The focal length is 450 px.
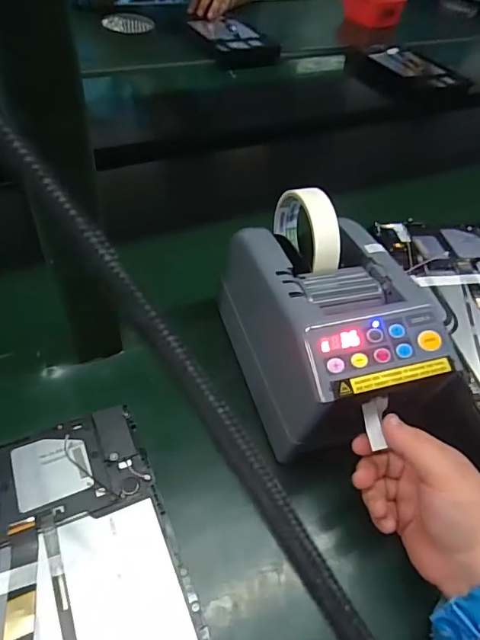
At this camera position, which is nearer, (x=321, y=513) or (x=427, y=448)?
(x=427, y=448)

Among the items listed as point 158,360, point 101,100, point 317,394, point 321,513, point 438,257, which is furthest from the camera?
point 101,100

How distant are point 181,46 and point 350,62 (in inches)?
16.23

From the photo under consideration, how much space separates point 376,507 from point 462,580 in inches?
2.45

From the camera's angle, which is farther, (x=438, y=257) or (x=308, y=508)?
(x=438, y=257)

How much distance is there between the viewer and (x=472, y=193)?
113.7cm

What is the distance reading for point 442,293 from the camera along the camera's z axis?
38.2 cm

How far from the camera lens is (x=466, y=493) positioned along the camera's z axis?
0.271 metres

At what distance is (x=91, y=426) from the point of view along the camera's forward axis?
28.8 centimetres

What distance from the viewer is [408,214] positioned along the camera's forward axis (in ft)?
4.082

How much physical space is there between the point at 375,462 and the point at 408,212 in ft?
3.571

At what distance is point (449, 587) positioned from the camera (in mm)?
273

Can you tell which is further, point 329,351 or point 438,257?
point 438,257

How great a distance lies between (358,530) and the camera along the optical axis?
0.337 meters

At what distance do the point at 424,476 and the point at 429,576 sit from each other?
65 millimetres

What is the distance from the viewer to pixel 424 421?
0.317 meters

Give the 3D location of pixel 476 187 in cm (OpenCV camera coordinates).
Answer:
(59.4, -33.2, 113.3)

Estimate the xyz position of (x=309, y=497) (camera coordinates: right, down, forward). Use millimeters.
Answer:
(55, 139, 355)

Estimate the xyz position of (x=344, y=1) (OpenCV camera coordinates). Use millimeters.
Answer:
(296, -907, 1285)

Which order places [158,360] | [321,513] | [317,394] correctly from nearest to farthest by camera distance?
[317,394] → [321,513] → [158,360]

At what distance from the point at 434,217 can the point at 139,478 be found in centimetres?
111.7

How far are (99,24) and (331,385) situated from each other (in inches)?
42.99

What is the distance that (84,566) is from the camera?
667 millimetres
